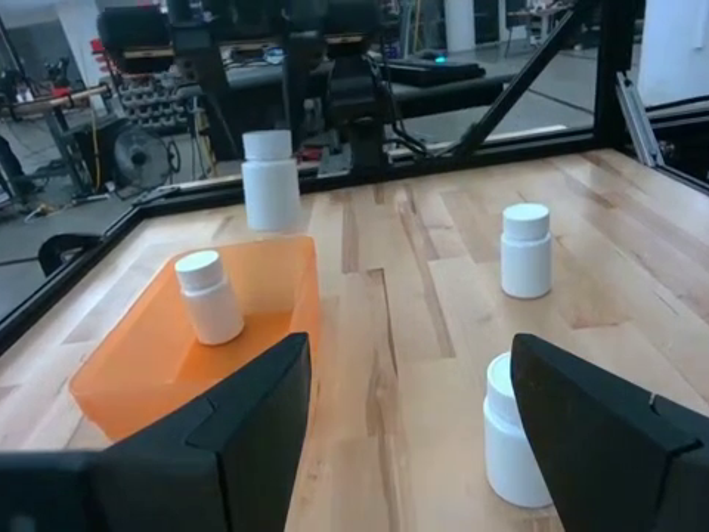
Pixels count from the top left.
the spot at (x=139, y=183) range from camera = 303 cm.
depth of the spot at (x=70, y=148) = 303 cm.
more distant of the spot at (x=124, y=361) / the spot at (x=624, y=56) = The spot at (x=624, y=56).
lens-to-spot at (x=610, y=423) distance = 7 cm.
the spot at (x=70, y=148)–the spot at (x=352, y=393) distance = 335 cm.
